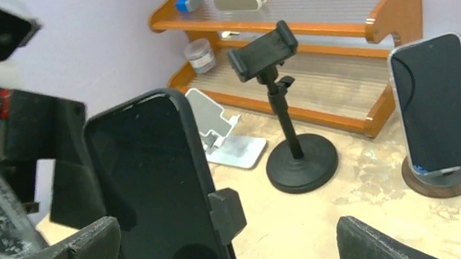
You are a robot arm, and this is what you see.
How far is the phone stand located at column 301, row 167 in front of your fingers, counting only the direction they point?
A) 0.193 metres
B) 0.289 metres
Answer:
B
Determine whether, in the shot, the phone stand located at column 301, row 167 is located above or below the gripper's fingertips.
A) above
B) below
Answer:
A
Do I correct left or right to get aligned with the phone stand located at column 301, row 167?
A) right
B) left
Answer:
A
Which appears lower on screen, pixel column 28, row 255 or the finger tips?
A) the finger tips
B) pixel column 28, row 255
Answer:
B
